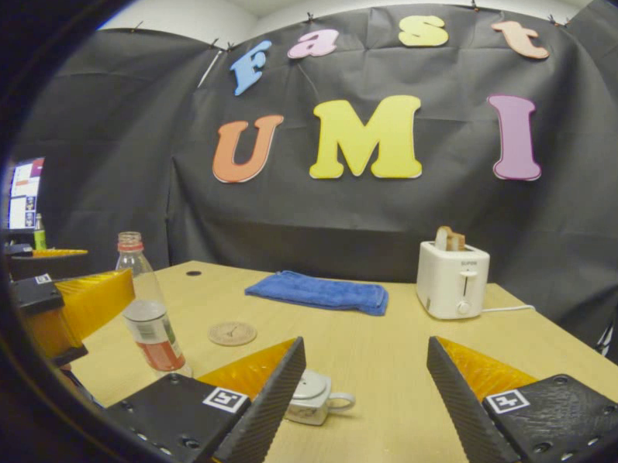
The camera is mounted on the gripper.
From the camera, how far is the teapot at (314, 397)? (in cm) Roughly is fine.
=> Approximately 19 cm
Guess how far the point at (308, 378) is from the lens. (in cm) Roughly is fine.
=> Approximately 22 cm
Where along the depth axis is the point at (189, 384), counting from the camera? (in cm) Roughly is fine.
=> Approximately 7 cm
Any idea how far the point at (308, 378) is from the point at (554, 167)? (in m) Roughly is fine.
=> Approximately 0.90 m
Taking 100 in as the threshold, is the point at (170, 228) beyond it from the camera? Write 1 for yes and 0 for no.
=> 0
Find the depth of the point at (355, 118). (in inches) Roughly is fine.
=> Approximately 32 in
